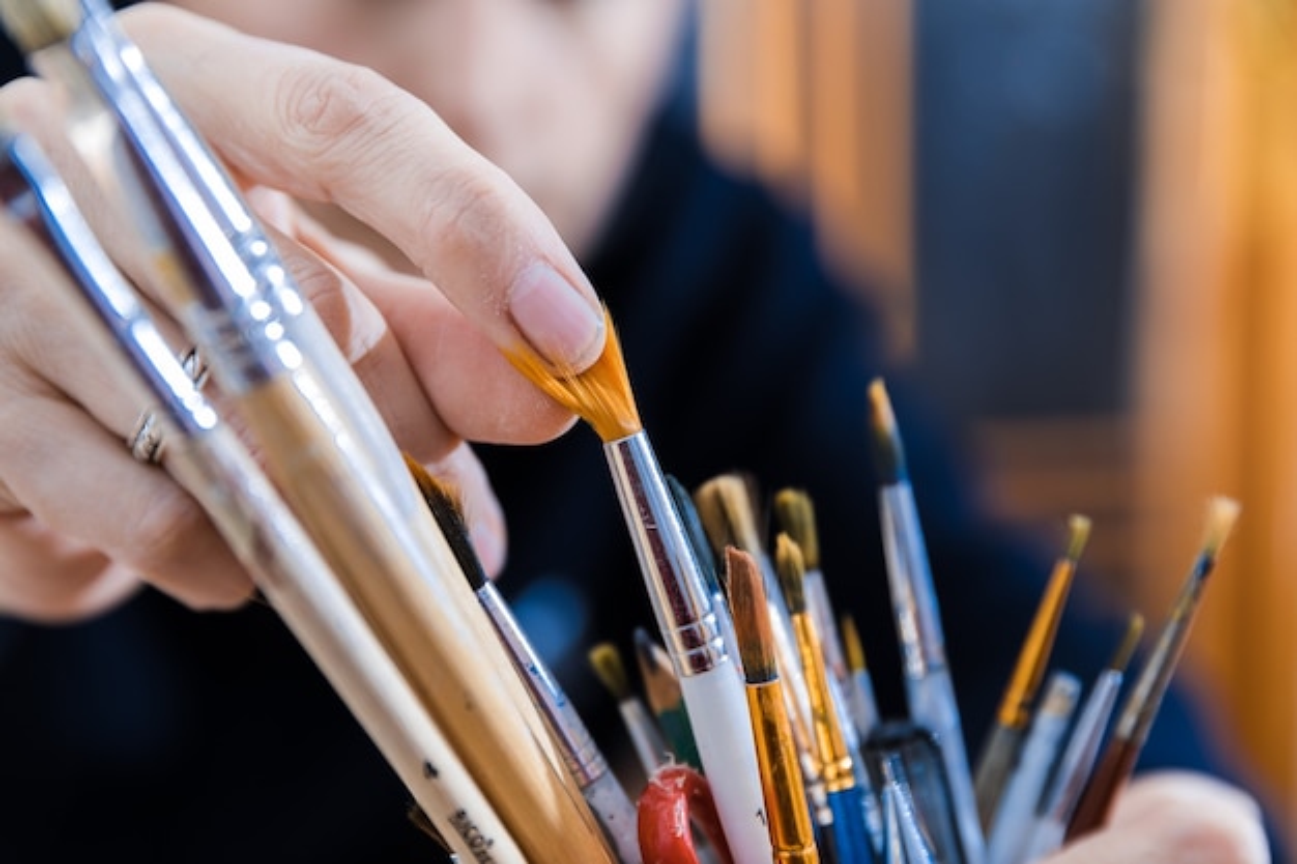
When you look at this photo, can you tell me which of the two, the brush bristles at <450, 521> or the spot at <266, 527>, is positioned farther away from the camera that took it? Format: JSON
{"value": "brush bristles at <450, 521>"}
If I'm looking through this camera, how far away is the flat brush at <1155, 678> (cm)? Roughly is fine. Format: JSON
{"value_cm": 35}
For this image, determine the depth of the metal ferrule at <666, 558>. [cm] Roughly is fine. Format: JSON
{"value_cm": 30}
